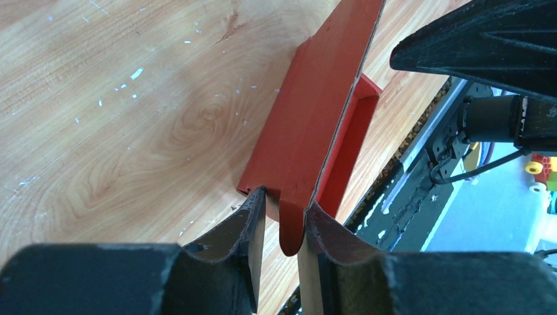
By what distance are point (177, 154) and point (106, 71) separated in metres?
0.061

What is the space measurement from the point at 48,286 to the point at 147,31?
174 mm

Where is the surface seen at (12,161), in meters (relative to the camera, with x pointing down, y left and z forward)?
(0.001, 0.133, 0.138)

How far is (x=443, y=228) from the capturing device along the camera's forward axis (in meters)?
0.408

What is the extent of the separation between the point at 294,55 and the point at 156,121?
0.395 ft

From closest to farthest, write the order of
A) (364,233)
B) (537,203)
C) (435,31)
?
(435,31) → (364,233) → (537,203)

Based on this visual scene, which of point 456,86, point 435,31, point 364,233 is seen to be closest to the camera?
point 435,31

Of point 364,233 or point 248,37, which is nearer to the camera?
point 248,37

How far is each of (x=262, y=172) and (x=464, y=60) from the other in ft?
0.381

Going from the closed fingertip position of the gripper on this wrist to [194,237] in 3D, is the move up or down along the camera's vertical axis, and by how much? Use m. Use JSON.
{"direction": "down", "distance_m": 0.036}

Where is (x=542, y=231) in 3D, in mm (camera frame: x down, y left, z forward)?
(191, -685, 744)

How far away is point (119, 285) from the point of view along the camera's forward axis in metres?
0.031

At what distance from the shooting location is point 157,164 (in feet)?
0.582

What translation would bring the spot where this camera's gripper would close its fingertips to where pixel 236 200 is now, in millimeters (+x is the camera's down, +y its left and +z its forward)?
(13, 34, 63)

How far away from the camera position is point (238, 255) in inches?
2.70

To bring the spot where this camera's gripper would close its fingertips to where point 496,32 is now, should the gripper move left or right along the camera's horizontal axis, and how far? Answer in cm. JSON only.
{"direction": "right", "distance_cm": 8.3}

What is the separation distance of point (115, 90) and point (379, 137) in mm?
248

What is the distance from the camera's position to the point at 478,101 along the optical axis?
0.382 metres

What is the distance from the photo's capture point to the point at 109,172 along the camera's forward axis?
16.2 centimetres

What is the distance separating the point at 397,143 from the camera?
0.326 m

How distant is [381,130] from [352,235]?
0.791 feet

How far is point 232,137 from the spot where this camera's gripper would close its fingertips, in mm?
75

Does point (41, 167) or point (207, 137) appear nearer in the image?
point (41, 167)

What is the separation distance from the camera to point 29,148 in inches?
5.57

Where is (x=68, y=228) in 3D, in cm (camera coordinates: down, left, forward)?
(3.7, 11.7, 15.3)

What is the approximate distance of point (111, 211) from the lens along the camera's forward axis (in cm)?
16.5
